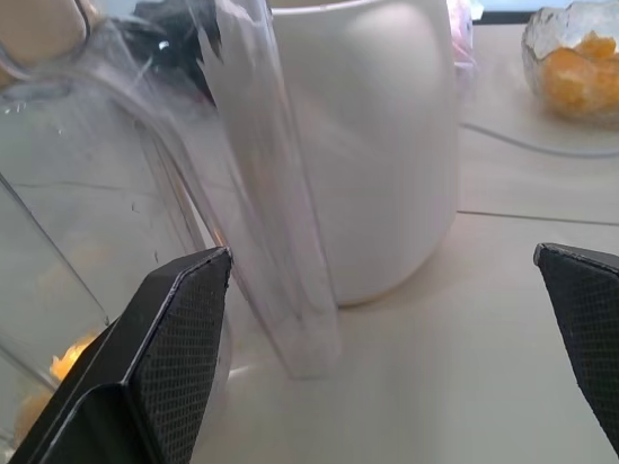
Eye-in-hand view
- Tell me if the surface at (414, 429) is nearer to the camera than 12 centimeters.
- No.
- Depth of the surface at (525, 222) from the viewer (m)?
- 0.279 meters.
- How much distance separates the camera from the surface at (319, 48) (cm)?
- 16.5 centimeters.
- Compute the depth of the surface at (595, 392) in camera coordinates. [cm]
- 7.9 centimeters.
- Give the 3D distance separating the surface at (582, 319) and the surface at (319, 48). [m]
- 0.127 meters.
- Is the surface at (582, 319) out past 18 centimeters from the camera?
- No.
